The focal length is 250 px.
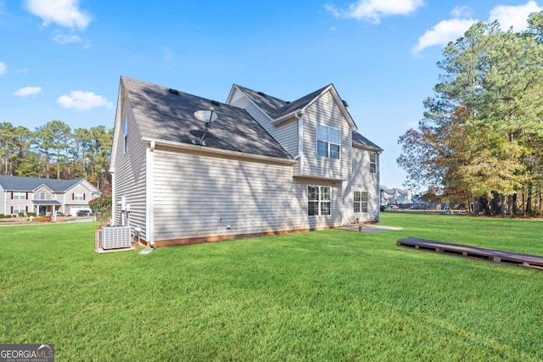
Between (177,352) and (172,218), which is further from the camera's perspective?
(172,218)

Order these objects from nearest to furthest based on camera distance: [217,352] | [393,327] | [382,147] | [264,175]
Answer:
[217,352]
[393,327]
[264,175]
[382,147]

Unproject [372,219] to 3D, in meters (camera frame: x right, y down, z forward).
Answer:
(6.30, 2.42, 15.48)

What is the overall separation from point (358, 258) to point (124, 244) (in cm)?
649

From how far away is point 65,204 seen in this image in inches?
1660

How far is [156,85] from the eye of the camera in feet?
37.2

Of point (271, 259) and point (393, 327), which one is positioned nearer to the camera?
point (393, 327)

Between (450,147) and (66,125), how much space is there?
72.8 metres

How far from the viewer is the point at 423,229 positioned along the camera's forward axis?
40.6ft

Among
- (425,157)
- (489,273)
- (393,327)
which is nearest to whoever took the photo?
(393,327)

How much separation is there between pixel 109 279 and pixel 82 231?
9.88 meters

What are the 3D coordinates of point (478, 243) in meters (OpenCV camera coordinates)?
(6.65, 2.02, 8.03)

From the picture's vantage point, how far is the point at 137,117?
8.20m

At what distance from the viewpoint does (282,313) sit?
3.03m

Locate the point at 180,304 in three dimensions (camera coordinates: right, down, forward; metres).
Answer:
(-1.20, 1.63, 3.28)

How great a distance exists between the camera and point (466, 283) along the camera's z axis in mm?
4141

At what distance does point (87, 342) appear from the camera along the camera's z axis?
8.05ft

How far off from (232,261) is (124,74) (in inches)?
398

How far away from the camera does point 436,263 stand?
18.0 ft

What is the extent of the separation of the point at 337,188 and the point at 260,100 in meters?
6.33

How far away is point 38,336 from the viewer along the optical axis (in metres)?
2.56

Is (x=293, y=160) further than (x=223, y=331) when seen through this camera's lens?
Yes

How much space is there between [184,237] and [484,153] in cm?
2620
